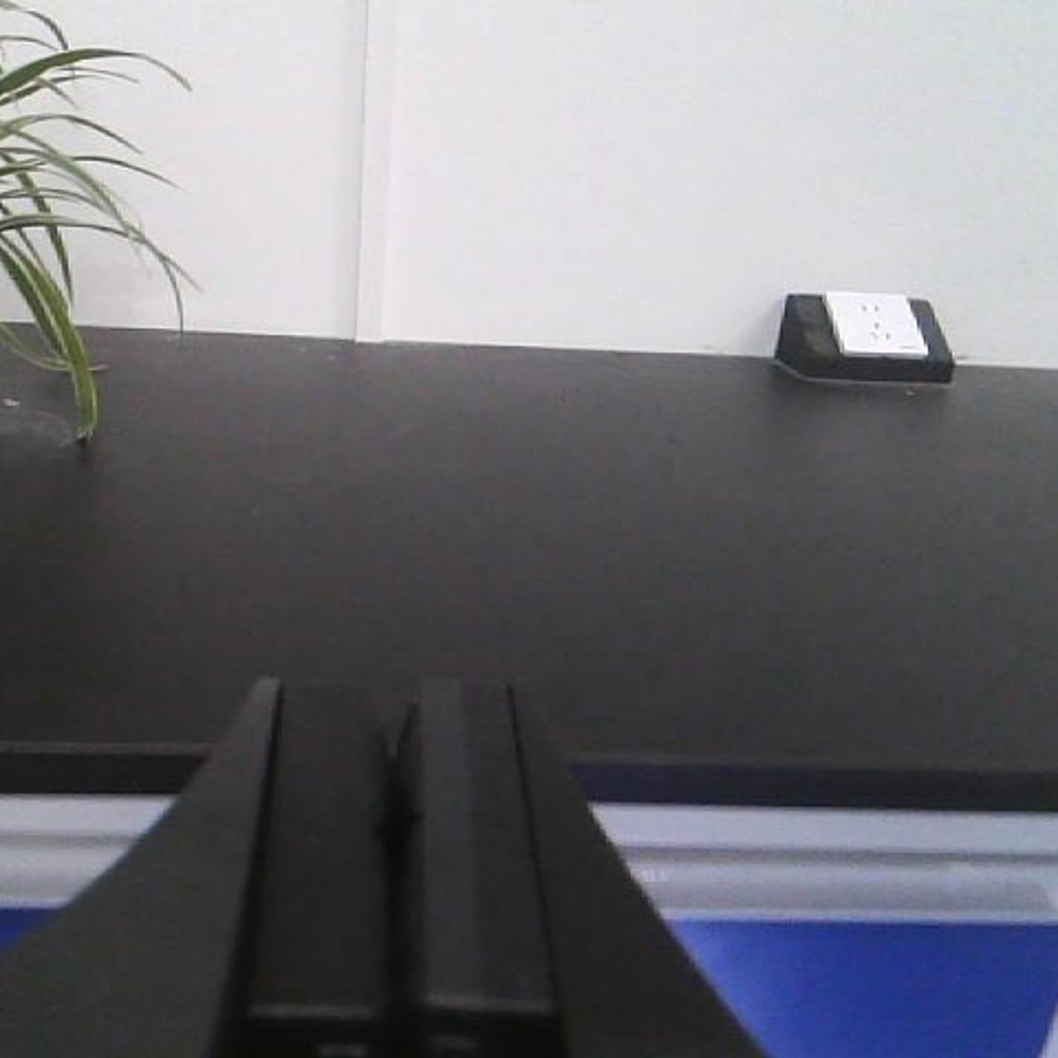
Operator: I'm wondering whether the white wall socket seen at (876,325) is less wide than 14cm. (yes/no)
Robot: Yes
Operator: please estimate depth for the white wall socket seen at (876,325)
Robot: About 109.5cm
